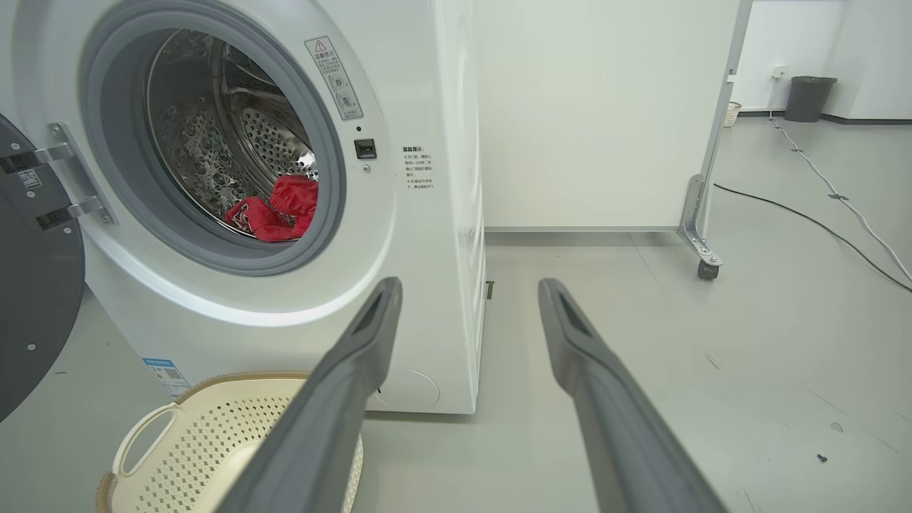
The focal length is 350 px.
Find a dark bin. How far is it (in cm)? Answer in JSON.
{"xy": [808, 98], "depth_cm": 213.9}
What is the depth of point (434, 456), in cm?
56.4
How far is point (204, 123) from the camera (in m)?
0.673
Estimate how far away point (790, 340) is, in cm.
70.2
